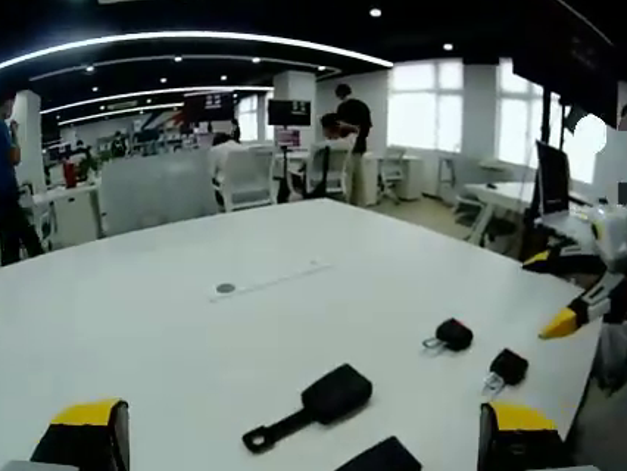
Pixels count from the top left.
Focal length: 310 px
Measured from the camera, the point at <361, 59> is 5.43 m away.
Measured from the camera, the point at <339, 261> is 0.74 m away.
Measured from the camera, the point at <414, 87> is 4.79 m away.
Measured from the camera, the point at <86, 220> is 2.72 m away.
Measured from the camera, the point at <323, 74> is 6.41 m away.
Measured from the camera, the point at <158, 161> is 1.12 m away.
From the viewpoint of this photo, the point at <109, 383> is 0.33 m away.
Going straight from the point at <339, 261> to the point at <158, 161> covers 0.86 m.
